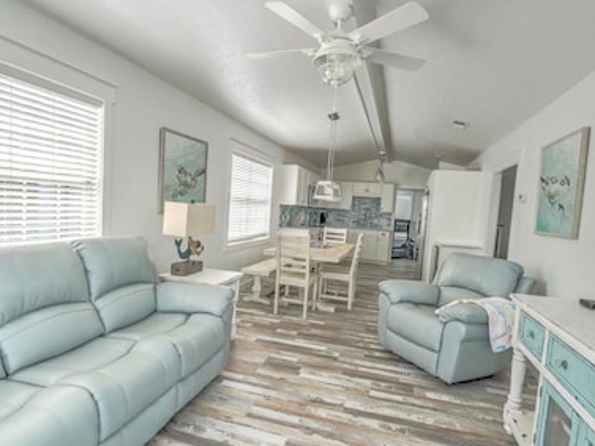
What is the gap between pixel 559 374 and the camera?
4.97ft

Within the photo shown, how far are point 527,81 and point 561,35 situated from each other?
69 centimetres

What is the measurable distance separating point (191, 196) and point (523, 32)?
314 centimetres

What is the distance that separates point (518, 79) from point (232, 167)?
339cm

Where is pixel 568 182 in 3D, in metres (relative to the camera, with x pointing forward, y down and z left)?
(2.55, -0.30, -2.01)

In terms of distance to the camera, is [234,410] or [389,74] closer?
[234,410]

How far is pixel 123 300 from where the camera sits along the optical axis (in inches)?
88.2

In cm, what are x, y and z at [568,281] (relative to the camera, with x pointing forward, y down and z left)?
(246, 43, -196)

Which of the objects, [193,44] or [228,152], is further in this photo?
[228,152]

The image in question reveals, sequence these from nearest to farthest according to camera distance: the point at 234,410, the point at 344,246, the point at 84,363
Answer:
the point at 84,363 → the point at 234,410 → the point at 344,246

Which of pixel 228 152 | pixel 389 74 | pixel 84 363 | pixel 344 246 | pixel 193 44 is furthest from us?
pixel 344 246

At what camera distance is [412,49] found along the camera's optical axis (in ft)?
8.42

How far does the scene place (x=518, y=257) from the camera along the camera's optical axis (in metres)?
3.48

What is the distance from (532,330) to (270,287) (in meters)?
3.92

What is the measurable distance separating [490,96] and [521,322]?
84.4 inches

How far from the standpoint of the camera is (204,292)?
2514 mm

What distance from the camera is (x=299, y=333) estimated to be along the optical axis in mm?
3544

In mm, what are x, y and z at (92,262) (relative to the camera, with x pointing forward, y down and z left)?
(2200, 263, 1345)

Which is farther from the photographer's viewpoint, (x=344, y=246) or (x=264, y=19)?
(x=344, y=246)

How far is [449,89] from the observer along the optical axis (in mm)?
3168

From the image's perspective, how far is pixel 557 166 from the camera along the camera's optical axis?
2732mm

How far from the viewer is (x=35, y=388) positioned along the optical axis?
1.49 meters

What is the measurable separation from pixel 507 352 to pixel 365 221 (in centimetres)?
582
